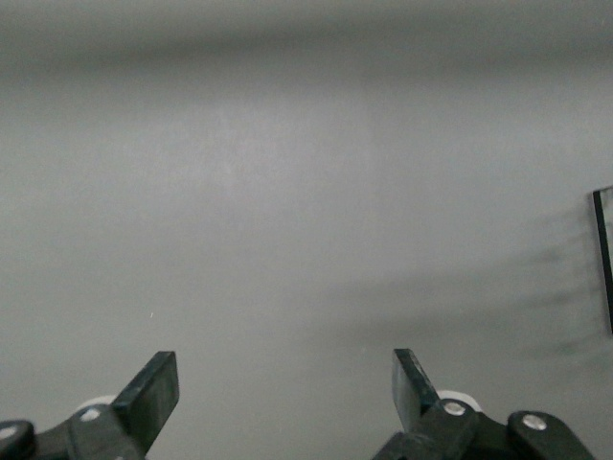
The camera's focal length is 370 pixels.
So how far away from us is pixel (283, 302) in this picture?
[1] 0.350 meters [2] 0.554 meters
[2] 0.554 meters

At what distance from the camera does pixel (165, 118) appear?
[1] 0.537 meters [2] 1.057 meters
[1] 0.537 meters

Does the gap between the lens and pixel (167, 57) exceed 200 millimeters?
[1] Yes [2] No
[1] Yes

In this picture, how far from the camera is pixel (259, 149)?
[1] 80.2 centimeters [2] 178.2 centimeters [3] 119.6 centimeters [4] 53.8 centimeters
[4] 53.8 centimeters

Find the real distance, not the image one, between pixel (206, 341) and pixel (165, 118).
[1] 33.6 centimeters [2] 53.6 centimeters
[1] 33.6 centimeters

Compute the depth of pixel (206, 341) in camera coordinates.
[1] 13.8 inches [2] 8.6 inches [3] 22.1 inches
[3] 22.1 inches

